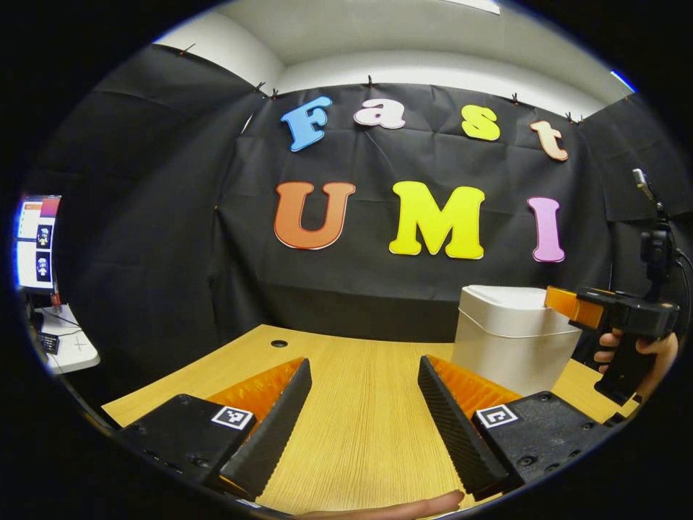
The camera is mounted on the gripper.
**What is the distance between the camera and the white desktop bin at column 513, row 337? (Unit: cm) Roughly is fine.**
Roughly 21 cm from the viewpoint.

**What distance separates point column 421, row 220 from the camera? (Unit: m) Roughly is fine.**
Close to 0.73 m.

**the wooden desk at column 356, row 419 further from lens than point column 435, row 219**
no

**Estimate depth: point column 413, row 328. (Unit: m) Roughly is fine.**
The camera is 0.69 m from point column 413, row 328.

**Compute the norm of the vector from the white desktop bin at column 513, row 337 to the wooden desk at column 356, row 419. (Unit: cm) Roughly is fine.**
29 cm

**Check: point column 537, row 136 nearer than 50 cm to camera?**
no

